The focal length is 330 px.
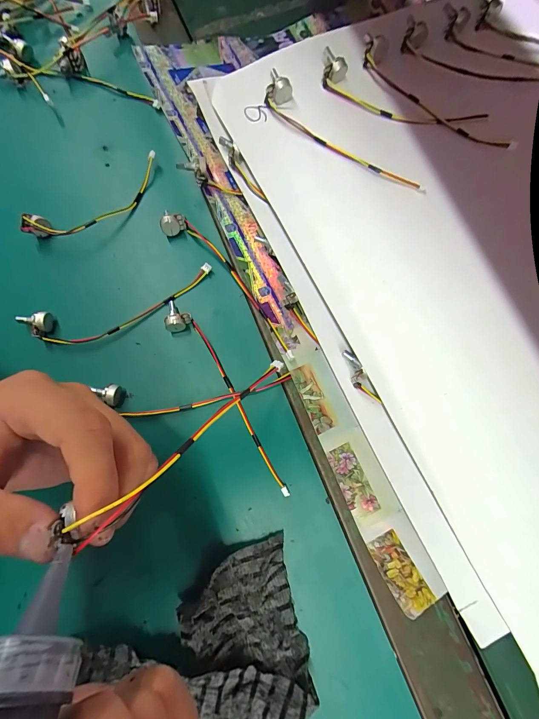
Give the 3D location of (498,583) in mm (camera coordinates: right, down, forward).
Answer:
(152, 148, 218)

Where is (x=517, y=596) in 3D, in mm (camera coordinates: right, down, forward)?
(161, 155, 214)

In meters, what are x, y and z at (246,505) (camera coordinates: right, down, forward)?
(-0.017, 0.110, 0.248)

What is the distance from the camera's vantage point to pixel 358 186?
0.270 meters

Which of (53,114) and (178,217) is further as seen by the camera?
(53,114)

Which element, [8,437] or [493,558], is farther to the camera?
[493,558]

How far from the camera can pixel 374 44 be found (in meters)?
0.283

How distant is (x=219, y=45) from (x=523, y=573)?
546 mm

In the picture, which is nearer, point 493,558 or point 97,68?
point 493,558

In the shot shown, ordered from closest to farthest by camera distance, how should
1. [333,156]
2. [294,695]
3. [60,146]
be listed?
[294,695] → [333,156] → [60,146]

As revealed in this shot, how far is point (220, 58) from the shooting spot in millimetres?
348

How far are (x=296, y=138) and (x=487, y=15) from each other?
0.718 feet

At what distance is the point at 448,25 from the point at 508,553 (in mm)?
438

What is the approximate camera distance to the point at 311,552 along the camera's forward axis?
241mm

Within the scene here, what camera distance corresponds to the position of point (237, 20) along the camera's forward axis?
1.242 feet

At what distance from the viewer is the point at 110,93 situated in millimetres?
339

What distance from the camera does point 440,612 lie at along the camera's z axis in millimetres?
231

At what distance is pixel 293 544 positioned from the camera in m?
0.242

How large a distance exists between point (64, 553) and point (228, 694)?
0.180 meters

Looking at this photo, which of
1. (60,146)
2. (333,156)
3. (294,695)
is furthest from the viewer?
(60,146)

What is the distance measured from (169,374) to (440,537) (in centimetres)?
23.7

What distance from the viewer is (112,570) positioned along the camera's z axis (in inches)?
9.41

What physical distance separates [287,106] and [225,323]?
195mm
